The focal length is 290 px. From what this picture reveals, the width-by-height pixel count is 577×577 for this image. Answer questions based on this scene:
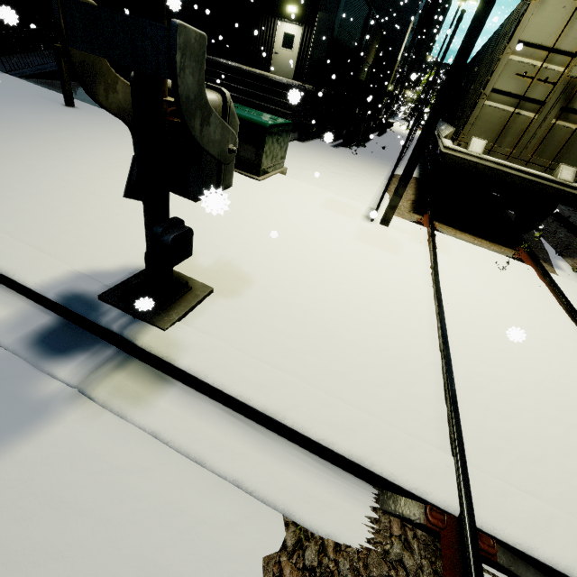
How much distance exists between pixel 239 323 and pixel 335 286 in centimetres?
138

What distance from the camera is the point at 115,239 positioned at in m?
3.20

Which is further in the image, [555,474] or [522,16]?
[522,16]

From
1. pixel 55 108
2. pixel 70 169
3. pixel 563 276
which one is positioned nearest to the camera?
pixel 70 169

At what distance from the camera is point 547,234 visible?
27.0 ft

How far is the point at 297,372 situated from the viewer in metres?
2.36

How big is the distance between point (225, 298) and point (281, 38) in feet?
64.4

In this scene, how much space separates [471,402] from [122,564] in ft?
8.87

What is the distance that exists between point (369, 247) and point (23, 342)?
421 cm

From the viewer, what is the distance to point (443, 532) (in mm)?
1775

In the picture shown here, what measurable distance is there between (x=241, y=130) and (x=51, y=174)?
3.21m

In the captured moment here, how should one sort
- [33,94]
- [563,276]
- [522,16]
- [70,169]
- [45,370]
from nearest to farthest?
[45,370], [70,169], [522,16], [563,276], [33,94]

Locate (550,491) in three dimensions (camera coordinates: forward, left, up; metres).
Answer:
(2.06, -1.87, -1.45)

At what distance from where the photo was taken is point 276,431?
2.11 metres

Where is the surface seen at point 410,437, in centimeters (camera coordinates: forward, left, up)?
(210, -89, -109)

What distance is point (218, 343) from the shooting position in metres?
2.38

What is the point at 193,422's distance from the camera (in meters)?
2.05

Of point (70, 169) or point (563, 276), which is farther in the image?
point (563, 276)

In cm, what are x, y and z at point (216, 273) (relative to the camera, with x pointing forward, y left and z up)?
(315, 78, 16)

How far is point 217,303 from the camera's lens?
9.14 feet

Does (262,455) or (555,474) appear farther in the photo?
(555,474)

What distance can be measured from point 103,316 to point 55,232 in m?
1.48

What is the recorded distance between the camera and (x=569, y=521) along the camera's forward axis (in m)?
1.89
